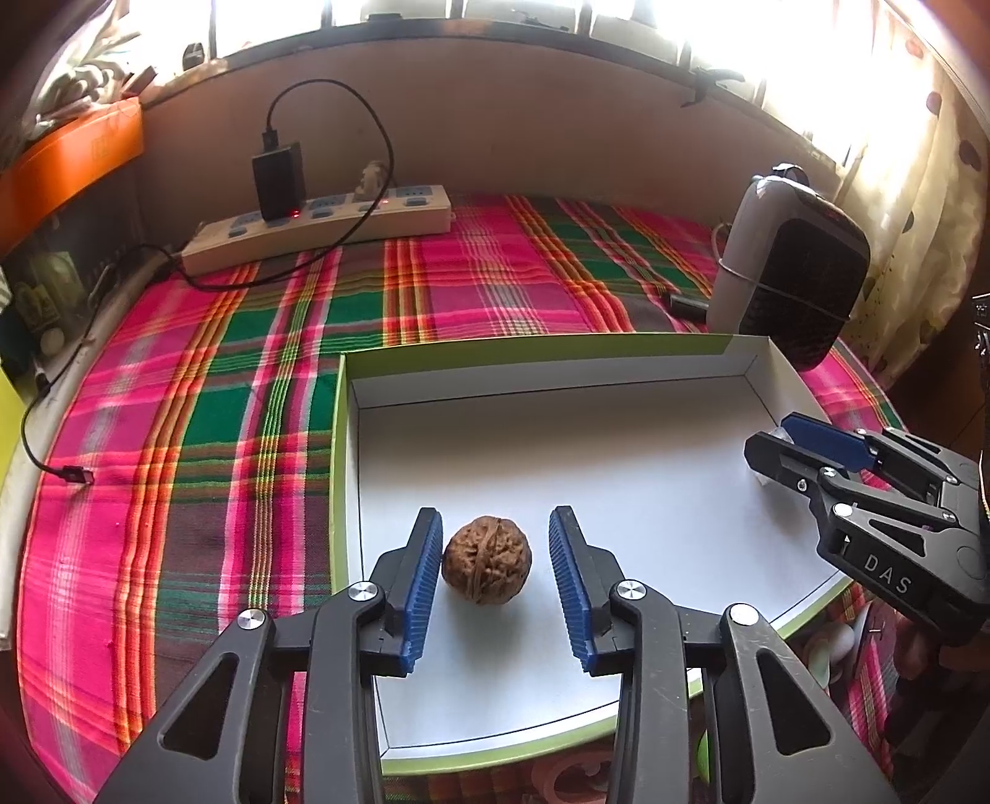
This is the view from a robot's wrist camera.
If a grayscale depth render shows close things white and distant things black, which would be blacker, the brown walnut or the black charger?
the black charger
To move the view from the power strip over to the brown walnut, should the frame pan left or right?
right
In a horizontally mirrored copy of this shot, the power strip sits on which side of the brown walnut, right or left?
right
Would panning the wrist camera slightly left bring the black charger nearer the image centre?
yes
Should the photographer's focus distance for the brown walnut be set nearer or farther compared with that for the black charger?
nearer
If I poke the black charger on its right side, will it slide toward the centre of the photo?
no
